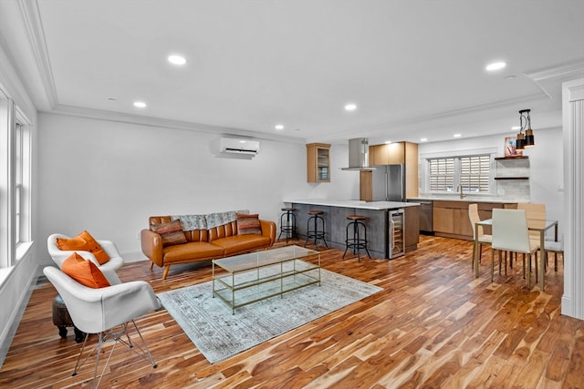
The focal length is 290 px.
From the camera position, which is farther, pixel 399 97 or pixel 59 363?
pixel 399 97

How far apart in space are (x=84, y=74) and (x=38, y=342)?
8.47 ft

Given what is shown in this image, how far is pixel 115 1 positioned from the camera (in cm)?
183

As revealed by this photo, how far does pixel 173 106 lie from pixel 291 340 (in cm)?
356

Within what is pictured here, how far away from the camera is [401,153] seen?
765 centimetres

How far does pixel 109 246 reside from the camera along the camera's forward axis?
11.3 ft

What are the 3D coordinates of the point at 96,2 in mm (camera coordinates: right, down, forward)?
(-1234, -1214, 1847)

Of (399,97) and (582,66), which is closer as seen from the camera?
(582,66)

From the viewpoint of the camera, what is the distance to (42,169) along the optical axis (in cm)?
423

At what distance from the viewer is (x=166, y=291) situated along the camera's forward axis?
369 cm

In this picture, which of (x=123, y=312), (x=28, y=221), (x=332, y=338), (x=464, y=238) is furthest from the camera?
(x=464, y=238)

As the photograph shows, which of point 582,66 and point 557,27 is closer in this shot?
point 557,27

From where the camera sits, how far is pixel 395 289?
3676 millimetres

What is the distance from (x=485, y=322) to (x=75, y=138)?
5.77m

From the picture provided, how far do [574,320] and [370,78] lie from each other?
10.2 ft

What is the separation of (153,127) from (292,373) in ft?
15.1

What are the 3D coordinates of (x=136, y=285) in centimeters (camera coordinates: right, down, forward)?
(-107, 63, 201)

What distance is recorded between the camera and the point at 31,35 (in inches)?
84.5

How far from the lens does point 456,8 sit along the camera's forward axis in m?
1.90

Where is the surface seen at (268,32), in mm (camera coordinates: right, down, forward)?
(-176, -1228, 2215)

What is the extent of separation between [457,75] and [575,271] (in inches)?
89.4

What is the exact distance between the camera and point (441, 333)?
102 inches

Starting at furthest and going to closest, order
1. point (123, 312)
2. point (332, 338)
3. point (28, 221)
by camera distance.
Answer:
point (28, 221)
point (332, 338)
point (123, 312)
